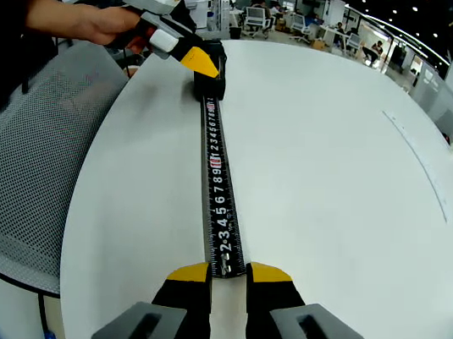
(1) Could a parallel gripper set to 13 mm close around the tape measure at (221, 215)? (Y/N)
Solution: N.
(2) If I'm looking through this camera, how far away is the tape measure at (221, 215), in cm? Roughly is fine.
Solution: Depth: 14 cm.
